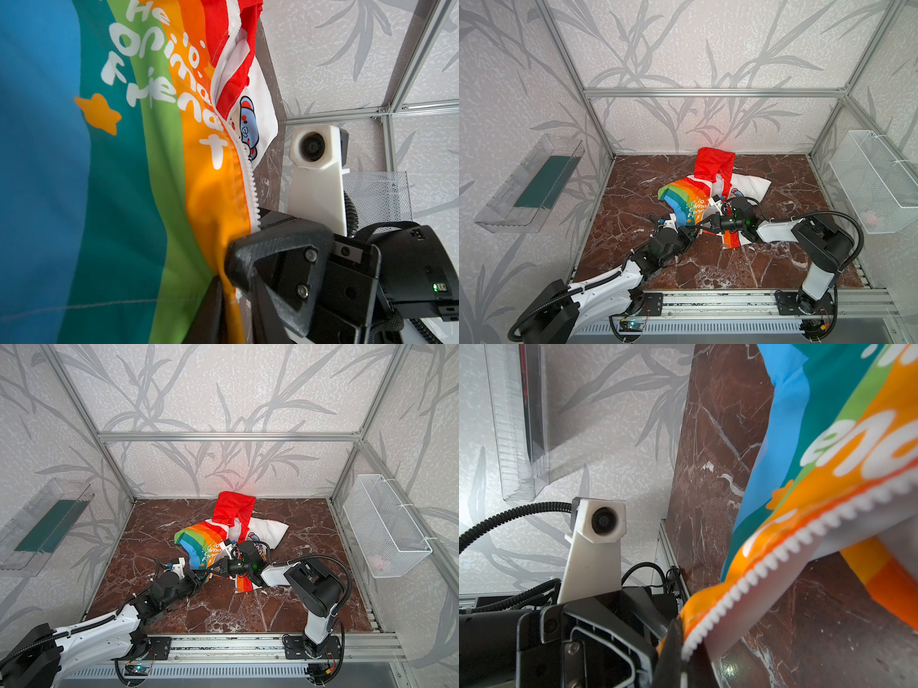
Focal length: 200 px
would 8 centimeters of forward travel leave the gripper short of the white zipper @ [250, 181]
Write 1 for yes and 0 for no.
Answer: 0
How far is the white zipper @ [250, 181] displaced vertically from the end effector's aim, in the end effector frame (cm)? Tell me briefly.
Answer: Offset is 3.2 centimeters up.
